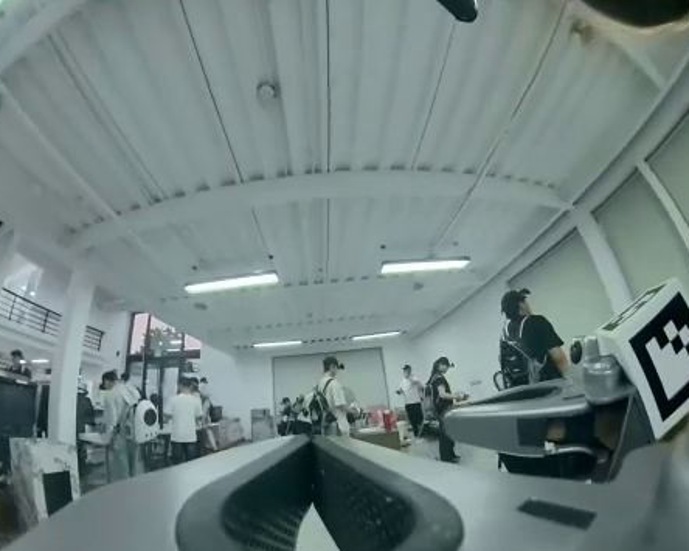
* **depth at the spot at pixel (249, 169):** 1.83 m
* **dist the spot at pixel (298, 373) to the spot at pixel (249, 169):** 4.98 m
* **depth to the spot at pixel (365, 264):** 3.43 m
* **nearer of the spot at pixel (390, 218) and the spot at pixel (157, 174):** the spot at pixel (157, 174)
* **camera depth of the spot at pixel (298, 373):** 5.48 m
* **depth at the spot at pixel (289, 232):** 2.60 m
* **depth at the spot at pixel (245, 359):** 5.46 m
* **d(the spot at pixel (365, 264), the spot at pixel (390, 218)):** 0.95 m
